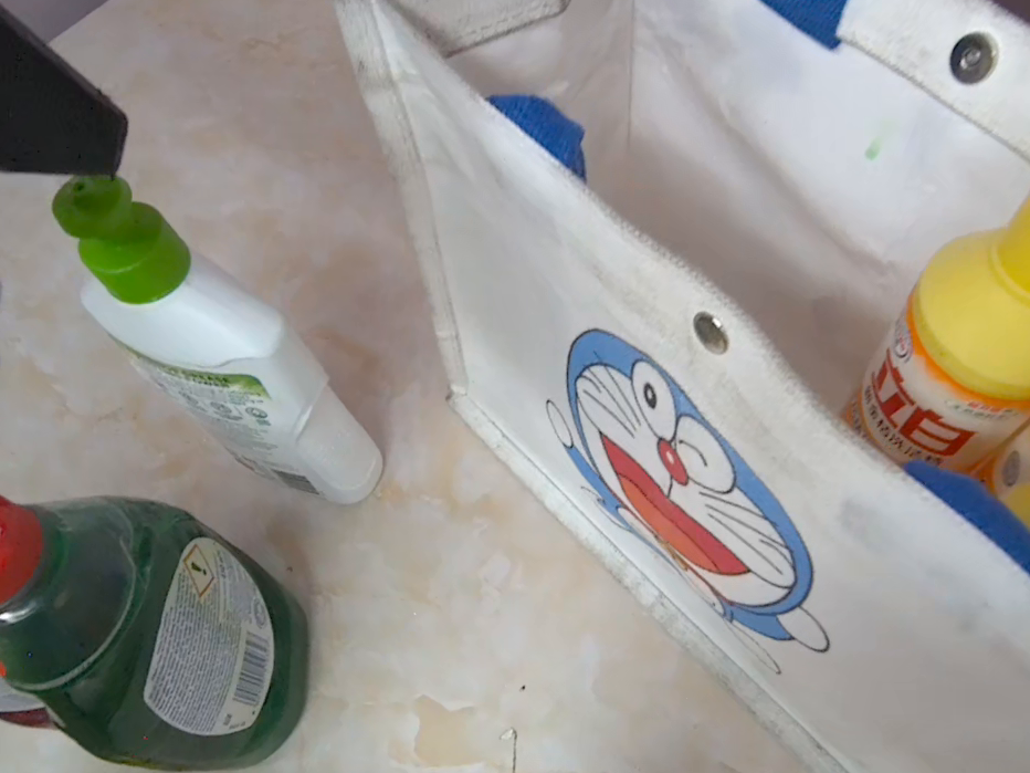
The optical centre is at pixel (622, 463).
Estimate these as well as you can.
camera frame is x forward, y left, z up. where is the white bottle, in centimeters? [28.7, 14.7, 3.0]
